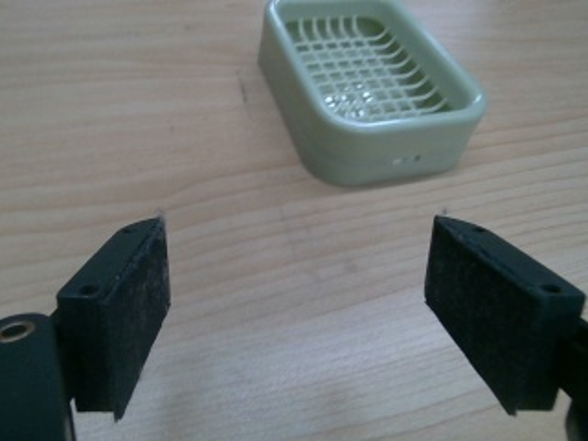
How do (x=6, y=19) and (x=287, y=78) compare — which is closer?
(x=287, y=78)

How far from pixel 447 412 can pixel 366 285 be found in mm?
51

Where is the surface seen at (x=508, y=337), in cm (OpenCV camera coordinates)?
(3.9, 2.2, 7.7)

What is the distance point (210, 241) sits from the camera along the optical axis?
0.166 meters

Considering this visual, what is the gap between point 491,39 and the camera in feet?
0.968

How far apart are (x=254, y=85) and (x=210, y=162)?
0.219 feet

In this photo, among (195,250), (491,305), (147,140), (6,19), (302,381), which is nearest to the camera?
(491,305)

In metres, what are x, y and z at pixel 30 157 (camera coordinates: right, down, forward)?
(-0.127, -0.031, 0.180)

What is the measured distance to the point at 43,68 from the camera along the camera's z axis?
8.63 inches

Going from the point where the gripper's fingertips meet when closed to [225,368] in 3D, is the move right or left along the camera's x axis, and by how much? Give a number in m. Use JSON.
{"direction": "left", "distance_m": 0.023}

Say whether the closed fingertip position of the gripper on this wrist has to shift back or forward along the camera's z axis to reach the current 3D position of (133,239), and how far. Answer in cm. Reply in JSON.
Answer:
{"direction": "back", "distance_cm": 2.9}

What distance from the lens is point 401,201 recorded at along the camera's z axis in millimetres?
193

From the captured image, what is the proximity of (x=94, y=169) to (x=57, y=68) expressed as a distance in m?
0.088

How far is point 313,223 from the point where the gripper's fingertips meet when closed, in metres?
0.065

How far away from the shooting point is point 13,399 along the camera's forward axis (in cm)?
4.8

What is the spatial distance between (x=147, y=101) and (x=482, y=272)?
19.0 centimetres

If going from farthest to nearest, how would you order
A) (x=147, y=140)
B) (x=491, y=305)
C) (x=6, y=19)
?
(x=6, y=19)
(x=147, y=140)
(x=491, y=305)

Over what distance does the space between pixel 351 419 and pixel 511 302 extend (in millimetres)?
79

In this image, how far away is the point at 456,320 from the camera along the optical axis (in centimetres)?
9.3

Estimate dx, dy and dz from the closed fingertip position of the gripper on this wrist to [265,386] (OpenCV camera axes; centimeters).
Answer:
(-0.9, 4.9, 2.1)

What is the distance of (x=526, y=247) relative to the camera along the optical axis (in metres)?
0.186

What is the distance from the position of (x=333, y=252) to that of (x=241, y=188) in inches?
2.05

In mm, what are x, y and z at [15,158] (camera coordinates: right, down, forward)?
(-133, -30, 179)

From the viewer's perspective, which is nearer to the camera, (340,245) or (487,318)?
(487,318)

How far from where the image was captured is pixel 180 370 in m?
0.134

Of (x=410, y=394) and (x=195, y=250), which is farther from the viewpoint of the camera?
(x=195, y=250)

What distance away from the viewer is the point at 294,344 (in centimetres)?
14.5
